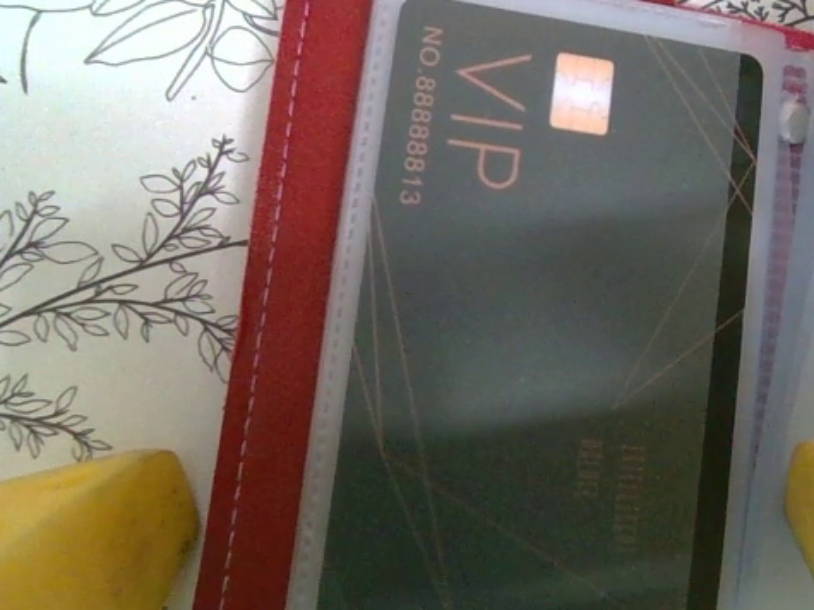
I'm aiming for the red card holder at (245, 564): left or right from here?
left
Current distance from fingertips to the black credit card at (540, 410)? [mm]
10
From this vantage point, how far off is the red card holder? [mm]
88
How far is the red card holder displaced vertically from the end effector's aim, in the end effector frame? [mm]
down by 7
